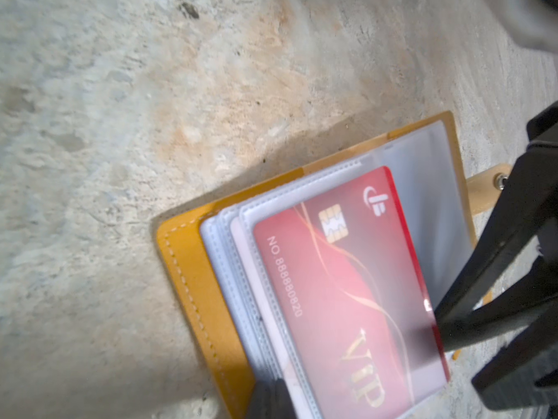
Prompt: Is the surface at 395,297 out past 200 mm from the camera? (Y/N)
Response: N

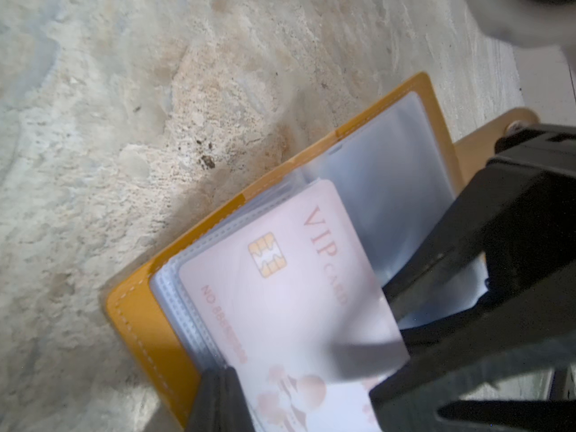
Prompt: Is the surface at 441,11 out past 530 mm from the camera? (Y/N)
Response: N

